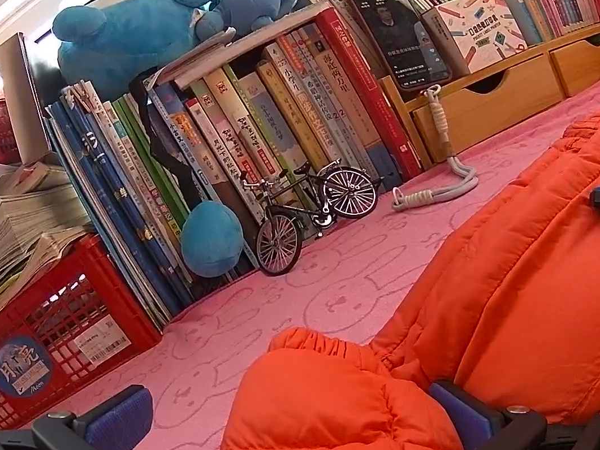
Depth check: which is nearer the camera, the blue plush ball or the orange quilted puffer garment?
The orange quilted puffer garment.

Along the viewing direction, how far away is the red plastic crate near column 27, row 359? (Unit: millimetres)
442 mm.

Looking at the picture, what's the actual width of the blue plush ball? (Unit: millimetres)
65 mm.

